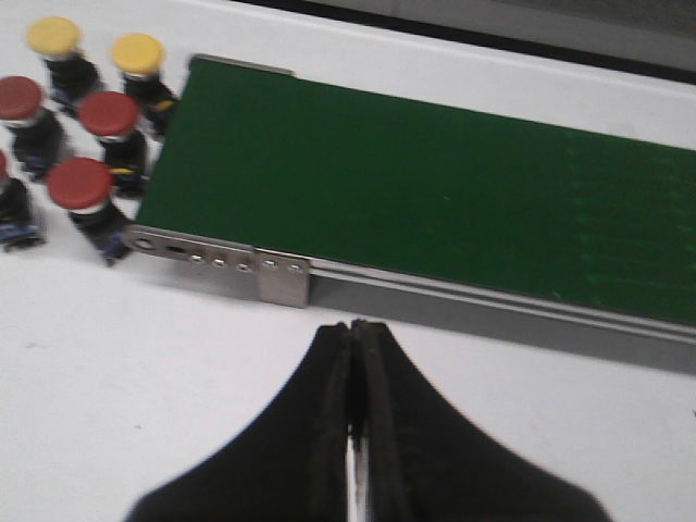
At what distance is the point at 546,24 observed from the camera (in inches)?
21.04

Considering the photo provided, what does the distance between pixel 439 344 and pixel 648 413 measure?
14.9cm

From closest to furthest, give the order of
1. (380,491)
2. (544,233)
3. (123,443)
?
(380,491), (123,443), (544,233)

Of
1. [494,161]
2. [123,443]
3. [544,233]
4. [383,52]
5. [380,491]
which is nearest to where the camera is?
[380,491]

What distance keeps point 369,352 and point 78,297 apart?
32.7cm

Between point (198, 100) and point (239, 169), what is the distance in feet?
0.224

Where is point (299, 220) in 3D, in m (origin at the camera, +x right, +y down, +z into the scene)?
(-0.031, -0.011, 0.340)

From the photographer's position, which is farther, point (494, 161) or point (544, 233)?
point (494, 161)

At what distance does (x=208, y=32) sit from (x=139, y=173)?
0.657 feet

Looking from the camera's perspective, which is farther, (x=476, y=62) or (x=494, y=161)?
(x=476, y=62)

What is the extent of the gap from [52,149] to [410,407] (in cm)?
39.3

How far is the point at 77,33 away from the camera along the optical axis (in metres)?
0.397

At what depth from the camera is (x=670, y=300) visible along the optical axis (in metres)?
0.337

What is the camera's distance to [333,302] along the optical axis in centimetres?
38.8

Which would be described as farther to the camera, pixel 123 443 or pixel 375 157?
pixel 375 157

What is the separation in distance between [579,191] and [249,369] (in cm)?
25.8

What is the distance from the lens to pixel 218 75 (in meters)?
0.397

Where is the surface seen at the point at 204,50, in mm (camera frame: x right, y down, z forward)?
(-136, -176, 508)

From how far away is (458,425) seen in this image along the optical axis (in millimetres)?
77

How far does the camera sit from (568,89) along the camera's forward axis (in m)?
0.534

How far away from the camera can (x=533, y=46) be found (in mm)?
558

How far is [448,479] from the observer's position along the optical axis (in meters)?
0.063

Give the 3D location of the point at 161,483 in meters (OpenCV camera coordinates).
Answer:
(-0.110, 0.145, 0.317)
